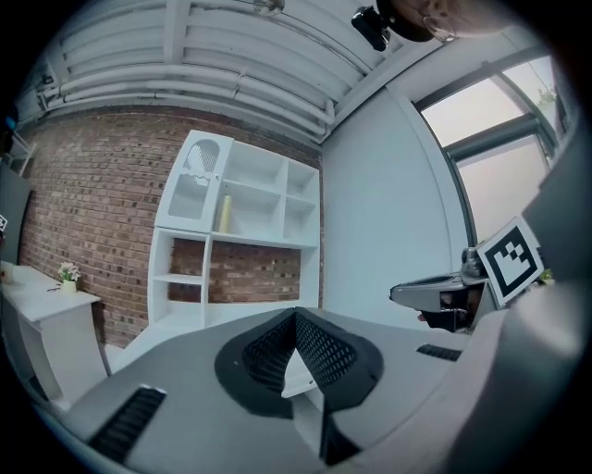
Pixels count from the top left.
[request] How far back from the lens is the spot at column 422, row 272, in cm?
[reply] Approx. 64.5 cm
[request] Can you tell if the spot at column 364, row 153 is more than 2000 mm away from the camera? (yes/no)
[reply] No
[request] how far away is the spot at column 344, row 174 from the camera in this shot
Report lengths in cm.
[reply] Approx. 129.3 cm
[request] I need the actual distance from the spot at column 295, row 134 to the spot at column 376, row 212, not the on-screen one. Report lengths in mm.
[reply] Approx. 1288 mm
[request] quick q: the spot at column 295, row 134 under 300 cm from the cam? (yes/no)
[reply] Yes
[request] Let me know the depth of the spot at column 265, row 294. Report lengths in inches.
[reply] Approx. 41.9 in
